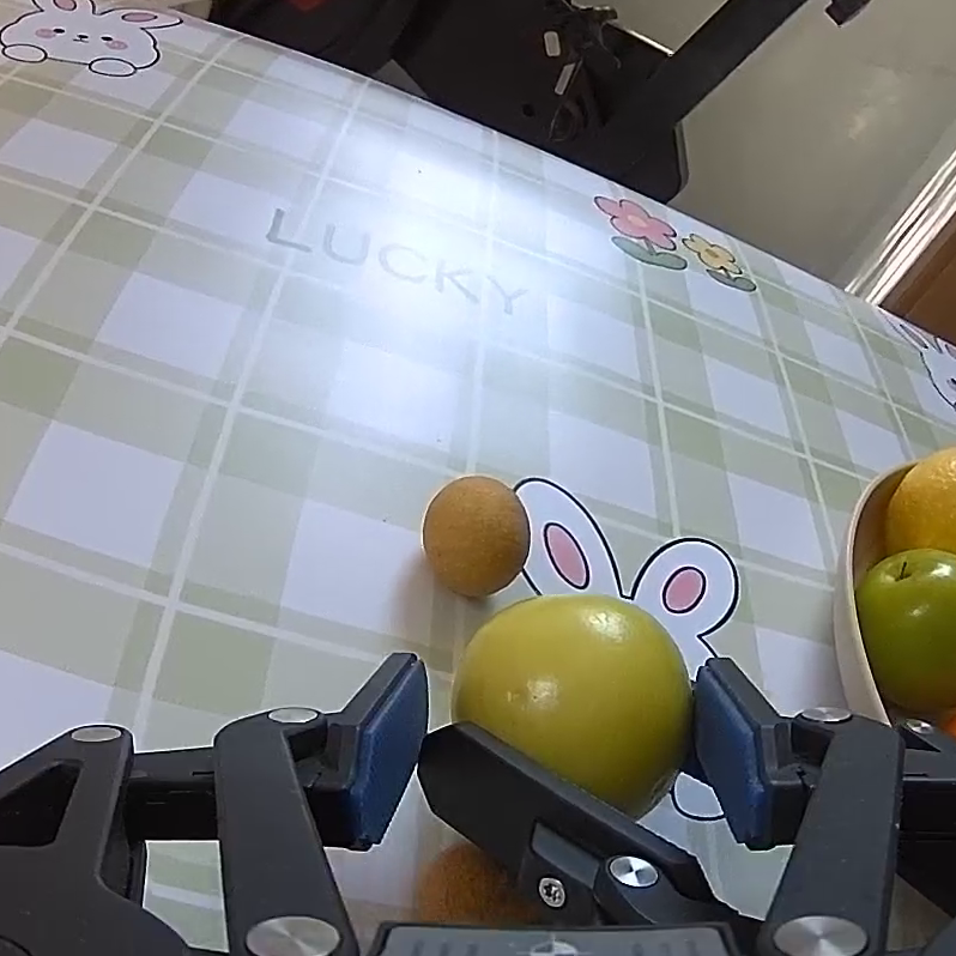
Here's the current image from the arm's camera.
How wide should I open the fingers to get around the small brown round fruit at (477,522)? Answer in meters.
Somewhere near 0.024 m.

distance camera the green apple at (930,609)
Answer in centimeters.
Maybe 22.6 cm.

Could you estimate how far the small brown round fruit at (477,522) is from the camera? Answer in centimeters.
Somewhere near 20.1 cm.

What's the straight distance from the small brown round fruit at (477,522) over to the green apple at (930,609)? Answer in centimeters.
I'd say 12.4 cm.

